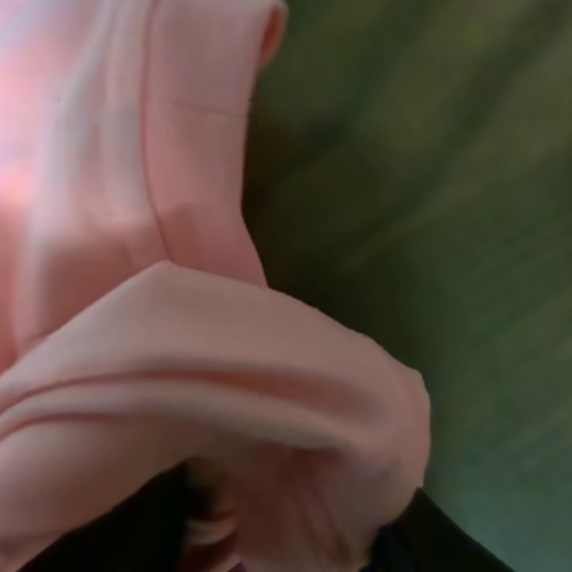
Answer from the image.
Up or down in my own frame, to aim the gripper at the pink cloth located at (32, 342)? Move the gripper up.
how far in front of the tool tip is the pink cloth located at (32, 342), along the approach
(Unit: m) About 0.010 m, forward only.
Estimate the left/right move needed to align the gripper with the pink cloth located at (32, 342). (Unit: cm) Best guess: 4.2 cm to the left.
